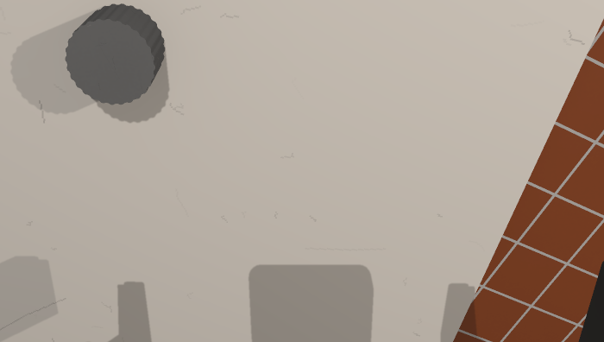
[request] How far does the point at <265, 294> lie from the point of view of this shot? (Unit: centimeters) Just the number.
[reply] 23.2
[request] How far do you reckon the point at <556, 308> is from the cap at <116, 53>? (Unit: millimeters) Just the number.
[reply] 182
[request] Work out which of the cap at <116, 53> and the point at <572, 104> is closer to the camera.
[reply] cap at <116, 53>
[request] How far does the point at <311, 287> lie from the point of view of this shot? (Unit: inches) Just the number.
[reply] 9.1
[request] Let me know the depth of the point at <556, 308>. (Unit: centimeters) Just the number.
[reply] 24.1
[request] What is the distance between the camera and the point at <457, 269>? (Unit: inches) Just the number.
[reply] 9.0
